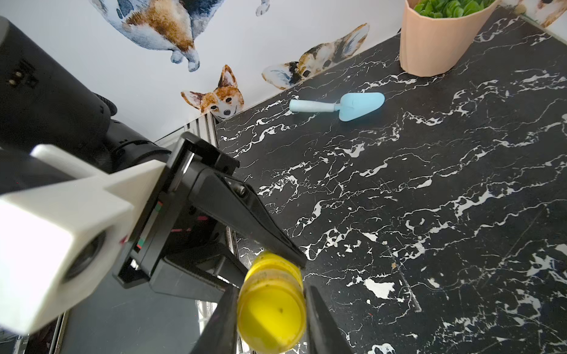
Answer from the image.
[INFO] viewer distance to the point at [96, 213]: 6.0 cm.
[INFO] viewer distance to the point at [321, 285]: 34.4 cm.
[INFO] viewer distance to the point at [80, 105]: 11.8 cm.
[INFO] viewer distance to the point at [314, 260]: 36.1 cm.
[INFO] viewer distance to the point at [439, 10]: 36.5 cm.
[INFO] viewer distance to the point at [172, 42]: 42.2 cm.
